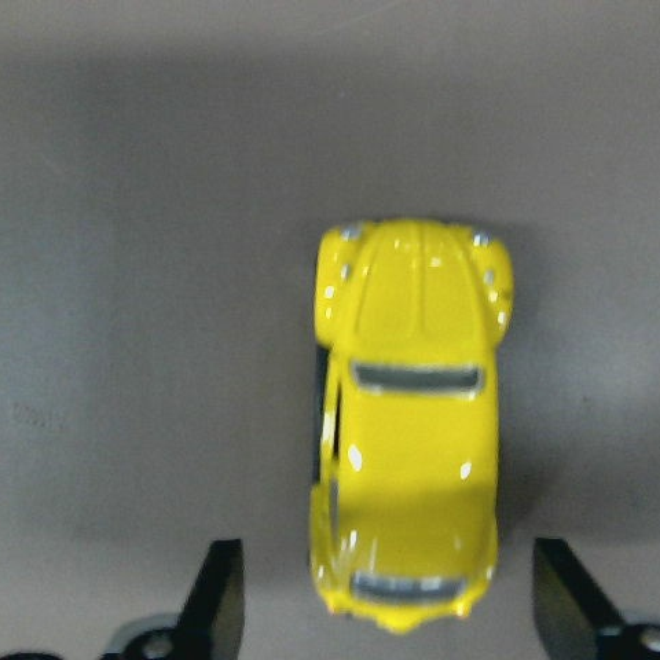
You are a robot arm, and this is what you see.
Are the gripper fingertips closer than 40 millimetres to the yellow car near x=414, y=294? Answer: no
